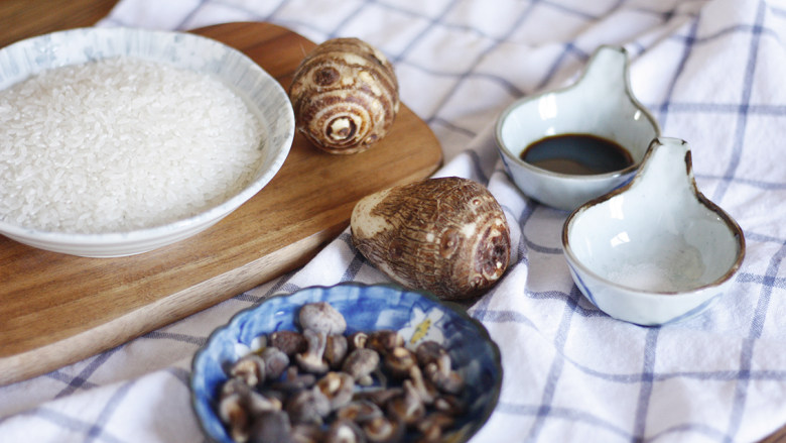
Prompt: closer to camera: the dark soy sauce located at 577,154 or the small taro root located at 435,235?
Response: the small taro root

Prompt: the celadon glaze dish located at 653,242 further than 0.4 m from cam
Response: yep

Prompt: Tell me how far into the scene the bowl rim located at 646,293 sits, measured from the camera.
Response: 0.473 m

